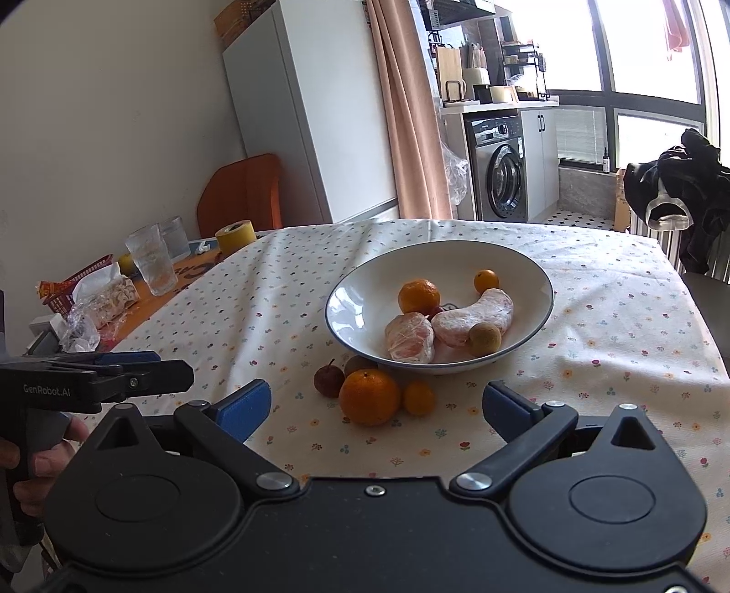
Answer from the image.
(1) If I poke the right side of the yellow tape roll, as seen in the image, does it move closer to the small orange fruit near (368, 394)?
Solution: No
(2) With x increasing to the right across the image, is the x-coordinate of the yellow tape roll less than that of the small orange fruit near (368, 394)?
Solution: Yes
